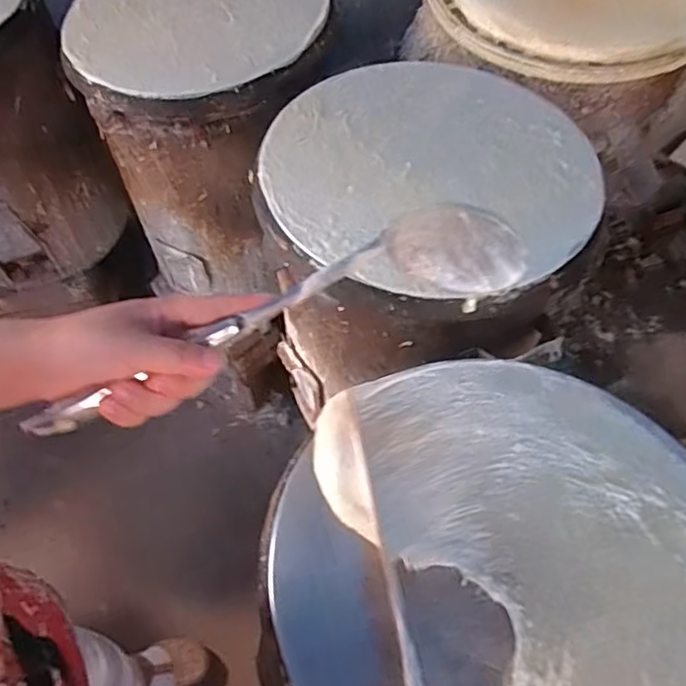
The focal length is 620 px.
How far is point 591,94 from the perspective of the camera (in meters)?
0.868

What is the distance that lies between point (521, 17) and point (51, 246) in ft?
3.045

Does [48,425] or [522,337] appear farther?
[522,337]

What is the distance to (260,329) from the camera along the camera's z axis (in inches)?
47.37

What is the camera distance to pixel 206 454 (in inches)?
57.93

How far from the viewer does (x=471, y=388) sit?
0.603 metres

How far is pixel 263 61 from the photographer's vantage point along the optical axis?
2.610ft

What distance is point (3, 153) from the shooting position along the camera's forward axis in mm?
973

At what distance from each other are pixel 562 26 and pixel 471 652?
77.0 centimetres

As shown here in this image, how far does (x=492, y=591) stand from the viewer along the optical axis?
19.85 inches

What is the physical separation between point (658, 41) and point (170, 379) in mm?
783

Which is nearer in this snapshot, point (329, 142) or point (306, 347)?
point (329, 142)

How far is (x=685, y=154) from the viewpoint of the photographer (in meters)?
1.691

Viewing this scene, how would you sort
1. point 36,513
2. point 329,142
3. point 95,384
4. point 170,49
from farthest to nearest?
point 36,513 → point 170,49 → point 329,142 → point 95,384

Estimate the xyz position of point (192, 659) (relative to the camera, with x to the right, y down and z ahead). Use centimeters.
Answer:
(-29.9, 61.0, 121.6)

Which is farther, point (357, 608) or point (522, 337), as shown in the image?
point (522, 337)

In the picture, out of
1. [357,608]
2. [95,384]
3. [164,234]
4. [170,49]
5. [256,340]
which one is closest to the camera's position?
[95,384]

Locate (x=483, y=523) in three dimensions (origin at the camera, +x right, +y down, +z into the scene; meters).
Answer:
(0.111, 0.145, 0.532)

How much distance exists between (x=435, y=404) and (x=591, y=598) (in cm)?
19.2

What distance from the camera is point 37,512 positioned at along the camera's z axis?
54.05 inches

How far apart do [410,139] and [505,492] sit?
406 millimetres

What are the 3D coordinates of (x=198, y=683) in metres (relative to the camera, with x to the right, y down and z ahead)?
(-0.282, 0.647, 1.203)

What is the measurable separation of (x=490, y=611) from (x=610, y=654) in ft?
0.281
